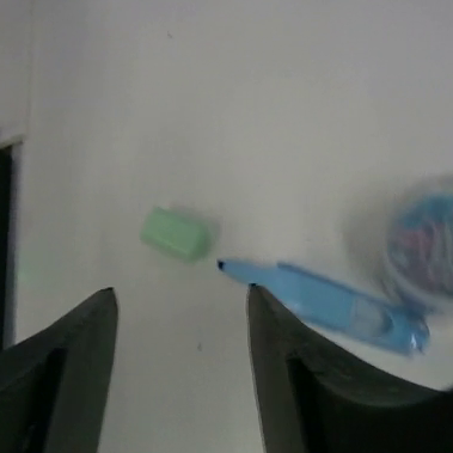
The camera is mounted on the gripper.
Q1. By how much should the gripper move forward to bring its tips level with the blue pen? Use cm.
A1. 5.1 centimeters.

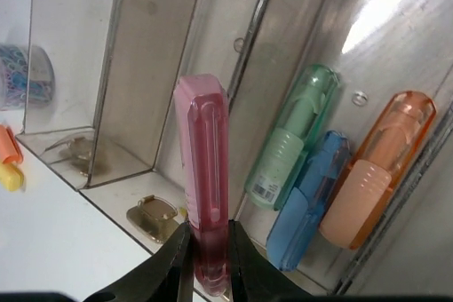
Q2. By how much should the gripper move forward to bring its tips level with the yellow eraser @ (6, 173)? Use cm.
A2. 17.4 centimeters.

